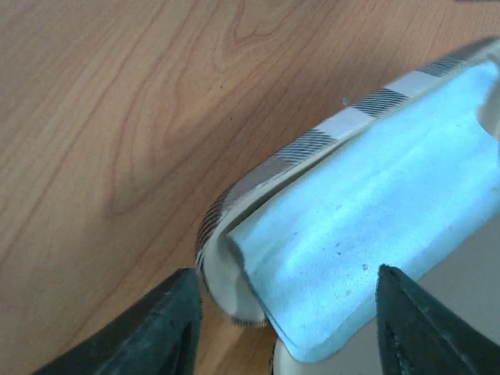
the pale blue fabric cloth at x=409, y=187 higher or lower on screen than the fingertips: higher
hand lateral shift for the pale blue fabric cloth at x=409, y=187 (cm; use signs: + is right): +4.9
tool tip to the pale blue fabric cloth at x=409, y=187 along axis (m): 0.053
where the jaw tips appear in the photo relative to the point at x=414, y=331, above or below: above
